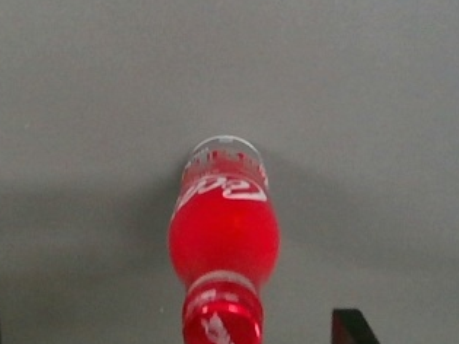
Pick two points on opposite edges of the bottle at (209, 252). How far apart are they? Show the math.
Real size ~ 4.6 cm
Endpoints: (169, 252), (277, 252)
Apparent size = 277 - 169 = 108 px
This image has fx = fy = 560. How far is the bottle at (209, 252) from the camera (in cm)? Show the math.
Distance = focal length * real size / apparent size = 560 * 4.6 / 108 = 23.9 cm
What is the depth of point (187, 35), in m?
0.349
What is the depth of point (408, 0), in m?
0.339
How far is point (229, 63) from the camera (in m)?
0.351
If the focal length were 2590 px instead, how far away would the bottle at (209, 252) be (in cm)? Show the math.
Distance = focal length * real size / apparent size = 2590 * 4.6 / 108 = 110.3 cm
